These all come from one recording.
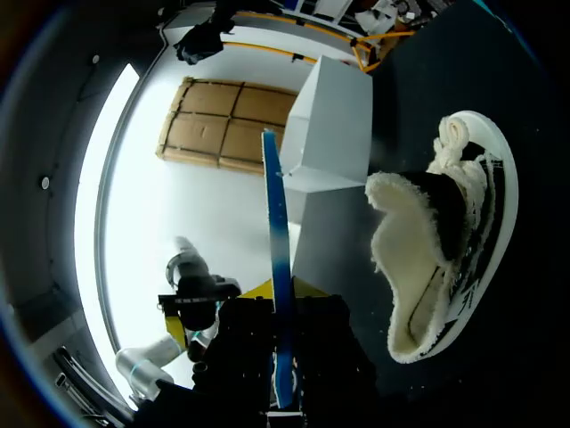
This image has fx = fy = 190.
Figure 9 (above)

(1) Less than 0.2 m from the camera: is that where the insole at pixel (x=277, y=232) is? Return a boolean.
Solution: true
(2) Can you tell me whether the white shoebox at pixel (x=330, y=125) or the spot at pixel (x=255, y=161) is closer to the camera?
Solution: the white shoebox at pixel (x=330, y=125)
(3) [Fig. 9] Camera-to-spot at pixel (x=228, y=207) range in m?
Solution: about 1.47 m
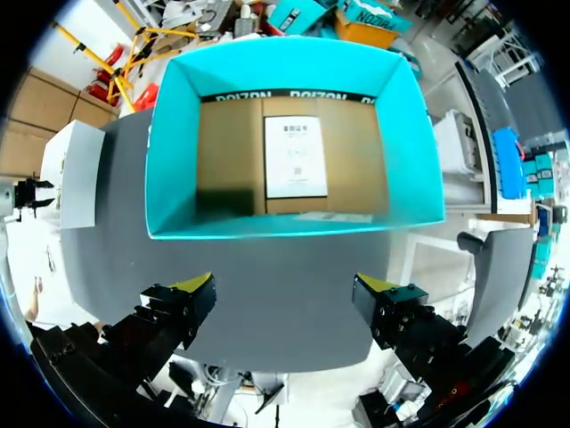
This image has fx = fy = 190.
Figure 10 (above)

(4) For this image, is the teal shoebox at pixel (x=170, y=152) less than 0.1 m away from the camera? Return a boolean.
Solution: false
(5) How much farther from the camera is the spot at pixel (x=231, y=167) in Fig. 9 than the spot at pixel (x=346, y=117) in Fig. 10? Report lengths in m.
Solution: 1.06 m
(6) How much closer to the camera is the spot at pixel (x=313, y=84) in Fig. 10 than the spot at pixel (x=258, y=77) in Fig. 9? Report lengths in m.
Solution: 1.18 m
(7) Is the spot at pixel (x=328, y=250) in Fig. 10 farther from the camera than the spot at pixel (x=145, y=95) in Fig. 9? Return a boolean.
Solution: false
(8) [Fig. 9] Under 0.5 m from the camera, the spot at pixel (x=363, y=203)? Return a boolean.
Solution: true
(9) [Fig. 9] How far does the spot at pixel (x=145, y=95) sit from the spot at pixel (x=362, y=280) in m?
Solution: about 2.32 m
